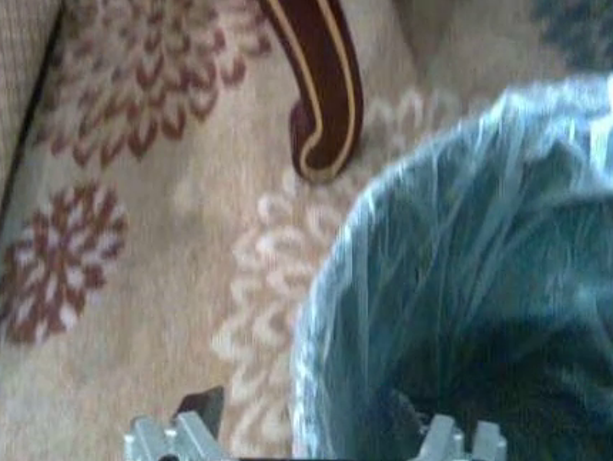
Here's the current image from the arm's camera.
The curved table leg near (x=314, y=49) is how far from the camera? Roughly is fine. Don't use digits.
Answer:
Fifty centimetres.
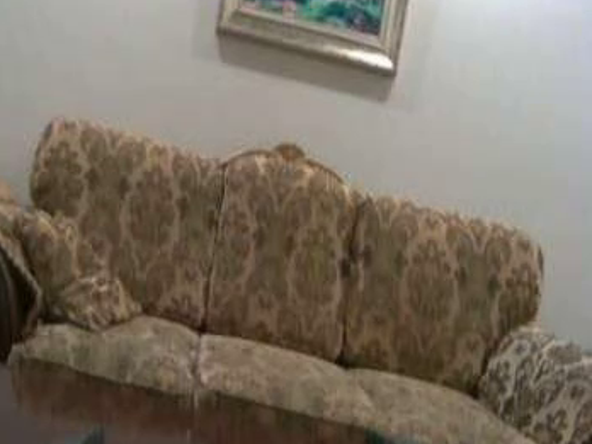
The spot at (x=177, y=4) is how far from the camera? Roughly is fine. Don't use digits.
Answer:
Two hundred forty-four centimetres.
